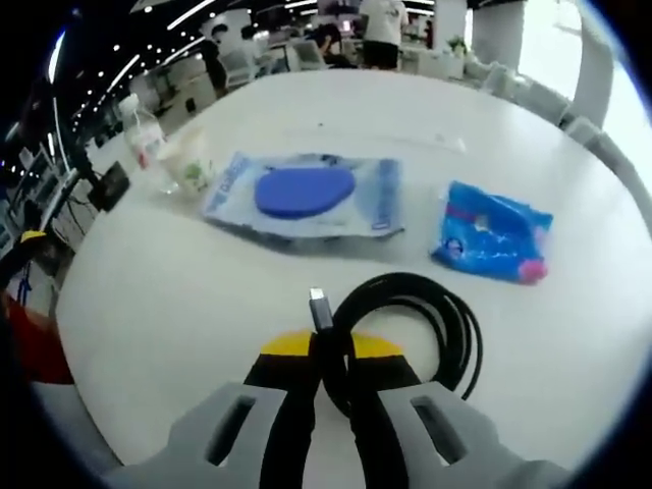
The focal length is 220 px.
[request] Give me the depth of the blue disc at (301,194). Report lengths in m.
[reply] 0.202 metres
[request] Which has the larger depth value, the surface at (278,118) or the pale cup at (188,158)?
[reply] the surface at (278,118)
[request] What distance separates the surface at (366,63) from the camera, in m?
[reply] 1.771 metres
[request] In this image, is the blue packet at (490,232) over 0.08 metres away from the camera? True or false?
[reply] true
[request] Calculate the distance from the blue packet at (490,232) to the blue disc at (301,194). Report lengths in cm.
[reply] 18.2 centimetres
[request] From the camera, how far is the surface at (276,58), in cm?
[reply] 220.3 centimetres
